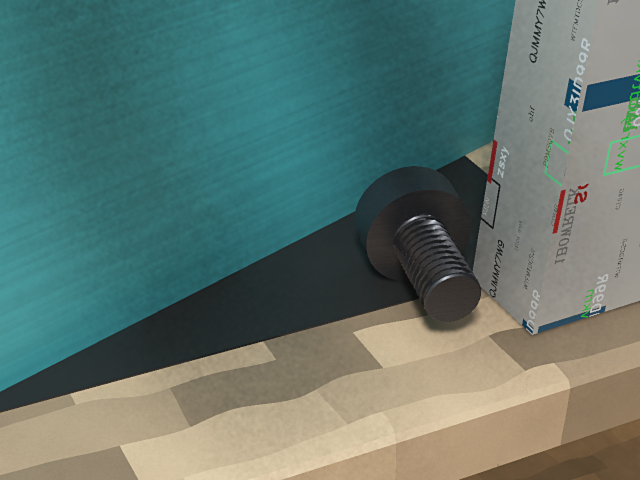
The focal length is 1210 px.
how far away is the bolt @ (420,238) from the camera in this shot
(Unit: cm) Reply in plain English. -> About 40.4cm from the camera.
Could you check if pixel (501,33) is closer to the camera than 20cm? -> no
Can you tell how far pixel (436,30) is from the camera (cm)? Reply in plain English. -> The camera is 45.4cm from pixel (436,30).
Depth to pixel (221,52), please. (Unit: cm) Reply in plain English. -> About 37.4cm from the camera.
